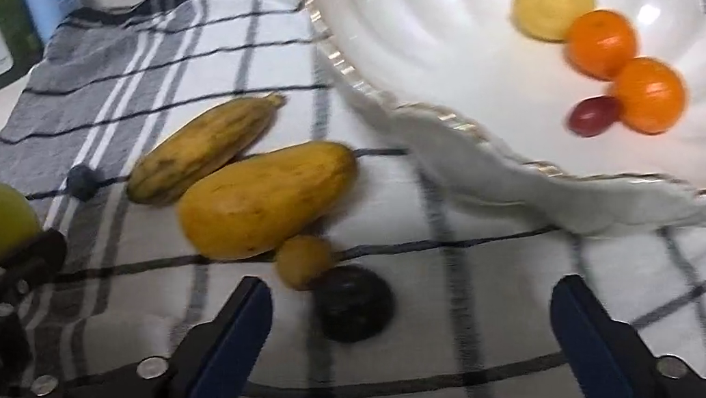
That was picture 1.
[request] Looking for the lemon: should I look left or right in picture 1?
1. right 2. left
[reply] 1
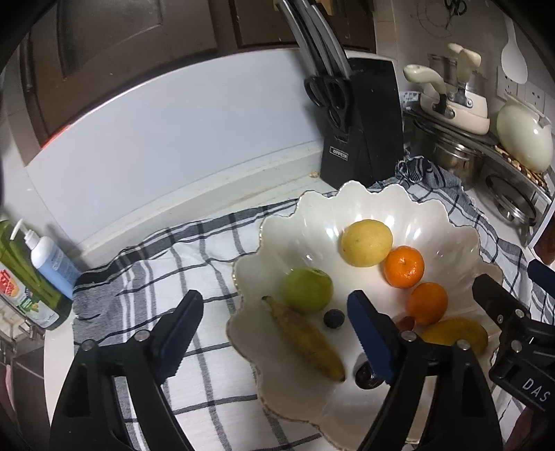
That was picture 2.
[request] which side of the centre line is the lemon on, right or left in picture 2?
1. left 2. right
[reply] 2
